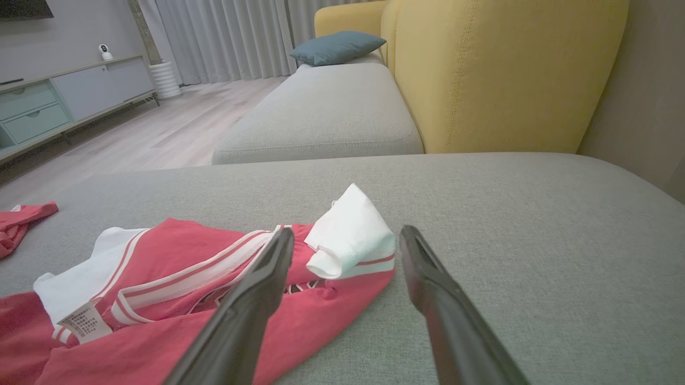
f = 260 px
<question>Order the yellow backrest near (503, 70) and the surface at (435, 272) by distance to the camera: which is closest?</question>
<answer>the surface at (435, 272)</answer>
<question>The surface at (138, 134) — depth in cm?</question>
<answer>around 201.5 cm</answer>
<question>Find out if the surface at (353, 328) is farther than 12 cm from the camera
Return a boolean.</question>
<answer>true</answer>
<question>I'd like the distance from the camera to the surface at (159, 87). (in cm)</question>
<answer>around 289.3 cm</answer>
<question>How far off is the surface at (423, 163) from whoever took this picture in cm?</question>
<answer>around 43.6 cm</answer>
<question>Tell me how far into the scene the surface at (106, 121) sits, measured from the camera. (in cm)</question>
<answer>around 247.6 cm</answer>
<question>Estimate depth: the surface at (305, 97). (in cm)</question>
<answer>around 89.7 cm</answer>
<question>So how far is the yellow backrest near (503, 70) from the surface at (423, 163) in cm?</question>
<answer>around 24.1 cm</answer>
